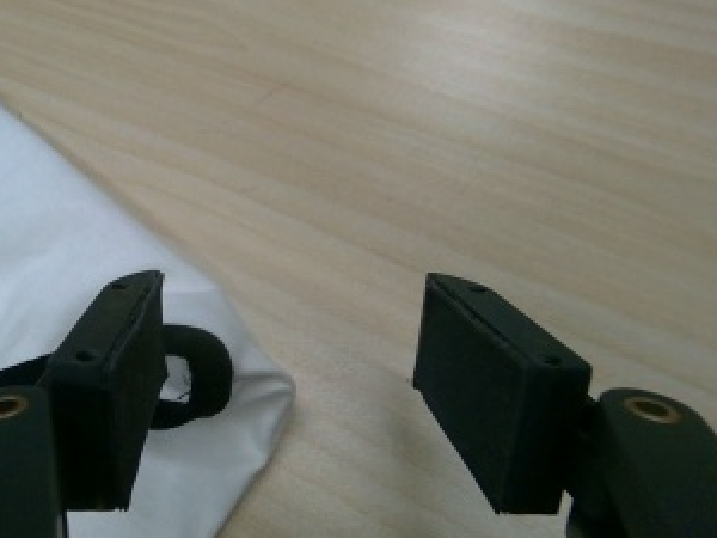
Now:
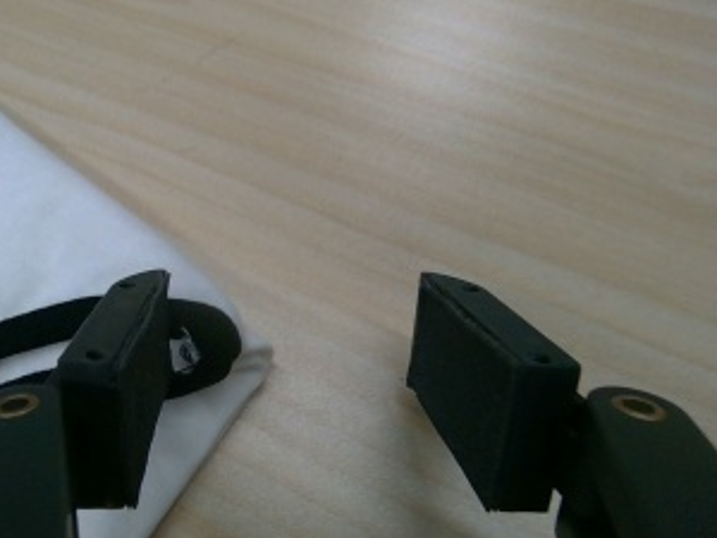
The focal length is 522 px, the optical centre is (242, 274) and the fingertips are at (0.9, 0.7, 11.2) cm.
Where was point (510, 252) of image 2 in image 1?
[547, 289]
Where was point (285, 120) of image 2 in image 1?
[337, 162]
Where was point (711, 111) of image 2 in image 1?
out of view
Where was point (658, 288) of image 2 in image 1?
[685, 323]
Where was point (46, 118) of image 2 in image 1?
[117, 158]
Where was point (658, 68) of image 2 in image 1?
[691, 111]
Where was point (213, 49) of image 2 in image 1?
[270, 92]
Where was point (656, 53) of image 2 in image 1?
[689, 97]
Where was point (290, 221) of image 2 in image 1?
[340, 259]
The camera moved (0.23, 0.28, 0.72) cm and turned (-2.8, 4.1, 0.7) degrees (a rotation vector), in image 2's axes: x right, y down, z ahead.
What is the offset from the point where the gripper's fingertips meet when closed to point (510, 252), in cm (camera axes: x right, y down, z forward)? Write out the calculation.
In image 1: (547, 289)
Lens distortion: small, but the parallax is too slight for a reliable depth
Estimated depth ≈ 12.7 cm
Right of the camera = (x − centre x) × depth / focal length = (510 − 242) × 12.7 / 522 = 6.5 cm
Down from the camera = (y − centre y) × depth / focal length = (252 − 274) × 12.7 / 522 = -0.5 cm
From the fingertips = (right, down, depth) − fingertips = (6.5, -0.5, 12.7) − (0.9, 0.7, 11.2) = (5.6, -1.2, 1.5) cm
Between the fingers? no
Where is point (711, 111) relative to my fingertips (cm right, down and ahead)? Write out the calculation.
In image 1: out of view, so can't triangulate
Estimated depth ≈ 14.0 cm
Right of the camera = (x − centre x) × depth / focal length = (711 − 242) × 14.0 / 522 = 12.6 cm
Down from the camera = (y − centre y) × depth / focal length = (111 − 274) × 14.0 / 522 = -4.4 cm
From the fingertips = (right, down, depth) − fingertips = (12.6, -4.4, 14.0) − (0.9, 0.7, 11.2) = (11.7, -5.1, 2.8) cm
Between the fingers? no
